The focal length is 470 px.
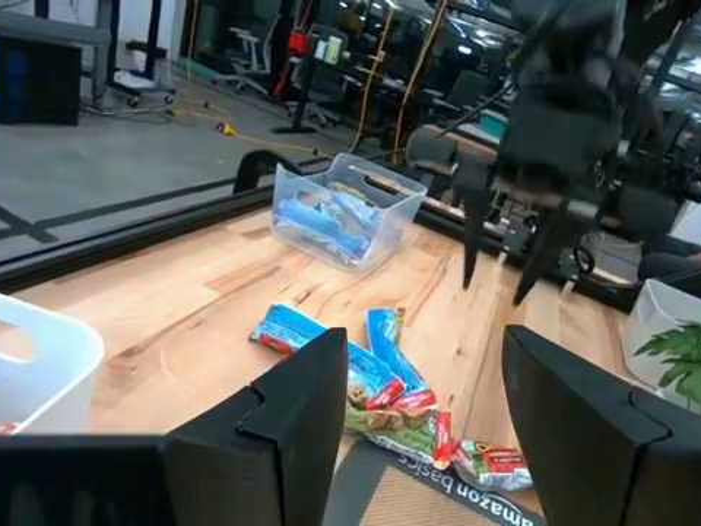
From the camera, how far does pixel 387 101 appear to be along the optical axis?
15.397 feet

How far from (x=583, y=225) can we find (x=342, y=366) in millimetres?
264

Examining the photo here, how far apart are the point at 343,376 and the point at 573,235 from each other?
0.264 m

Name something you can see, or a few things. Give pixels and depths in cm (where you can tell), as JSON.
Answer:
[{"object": "clear bin", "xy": [342, 212]}, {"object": "bars", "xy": [386, 383], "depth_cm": 34.0}]

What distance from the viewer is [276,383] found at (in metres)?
0.077

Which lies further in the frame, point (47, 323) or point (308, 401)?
point (47, 323)

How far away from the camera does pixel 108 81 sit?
371.3 centimetres

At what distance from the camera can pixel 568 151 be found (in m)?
0.273

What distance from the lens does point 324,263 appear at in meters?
0.546

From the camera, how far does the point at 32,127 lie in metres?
3.062

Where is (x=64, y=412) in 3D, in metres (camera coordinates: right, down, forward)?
(-0.110, 0.058, 0.189)

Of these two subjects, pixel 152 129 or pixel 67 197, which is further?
pixel 152 129

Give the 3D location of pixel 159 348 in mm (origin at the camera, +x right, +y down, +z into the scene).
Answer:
(-135, 61, 346)

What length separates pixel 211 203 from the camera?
564 mm

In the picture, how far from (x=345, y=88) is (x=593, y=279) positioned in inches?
175.68

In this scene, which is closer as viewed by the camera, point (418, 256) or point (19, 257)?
point (19, 257)

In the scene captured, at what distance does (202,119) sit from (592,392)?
472.2 cm

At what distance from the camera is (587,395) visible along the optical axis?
69 mm
